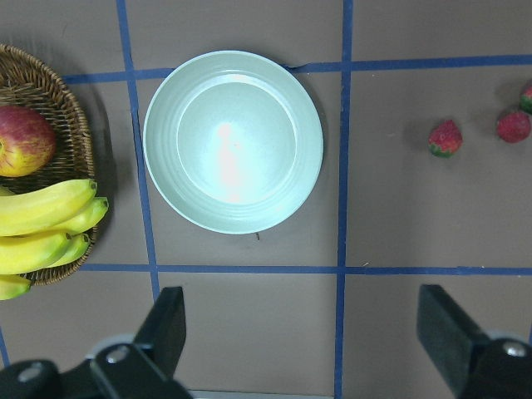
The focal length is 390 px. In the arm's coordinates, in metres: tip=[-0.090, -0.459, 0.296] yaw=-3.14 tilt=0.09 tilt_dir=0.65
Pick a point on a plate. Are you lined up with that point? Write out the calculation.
Plate: pixel (233, 136)
Where the gripper would land: (306, 168)
Error right in the picture ≈ -0.081 m
Error up in the picture ≈ 0.035 m
Picture right, in the arm's axes = (cos(yaw), sin(yaw)) = (cos(-3.14), sin(-3.14)) = (-1.000, -0.002)
Picture up, in the arm's axes = (-sin(yaw), cos(yaw)) = (0.002, -1.000)
Move = error right × picture right + error up × picture up = -0.081 × (-1.000, -0.002) + 0.035 × (0.002, -1.000) = (0.081, -0.035) m
Target = tip + move = (-0.090, -0.459) + (0.081, -0.035) = (-0.009, -0.494) m
Distance to move = √(0.081² + (-0.035)²) = 0.088 m
Lined up (within 0.02 m)? 0.088 ≥ 0.02, so no
